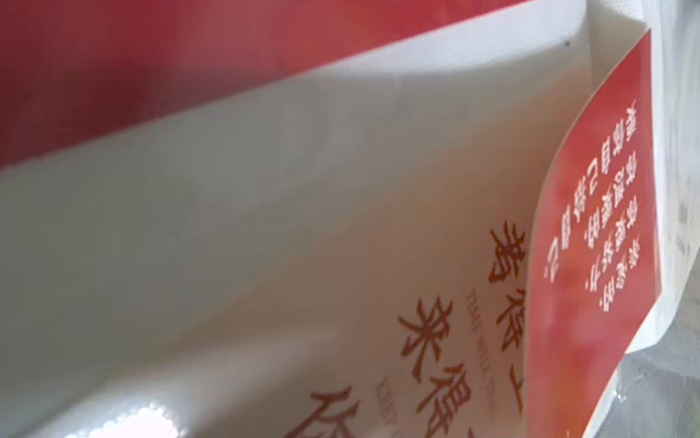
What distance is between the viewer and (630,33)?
0.149 metres

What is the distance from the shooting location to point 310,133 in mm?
86

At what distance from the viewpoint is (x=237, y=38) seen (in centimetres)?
7.6

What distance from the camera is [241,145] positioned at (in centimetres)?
8.0

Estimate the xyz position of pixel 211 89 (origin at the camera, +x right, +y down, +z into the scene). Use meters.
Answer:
(-0.016, -0.015, 0.076)

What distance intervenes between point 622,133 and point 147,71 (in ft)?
0.369

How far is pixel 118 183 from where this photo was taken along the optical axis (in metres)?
0.073

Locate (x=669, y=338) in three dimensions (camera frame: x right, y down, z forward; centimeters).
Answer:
(16.4, 6.0, 26.6)

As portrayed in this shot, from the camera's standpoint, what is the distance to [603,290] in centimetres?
13.6

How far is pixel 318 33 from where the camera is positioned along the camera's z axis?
0.083 m

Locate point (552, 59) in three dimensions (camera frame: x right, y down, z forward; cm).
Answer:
(4.6, -3.5, 12.3)

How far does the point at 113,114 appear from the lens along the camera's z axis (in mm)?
70

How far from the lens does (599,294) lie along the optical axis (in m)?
0.135

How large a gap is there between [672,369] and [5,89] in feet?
1.020
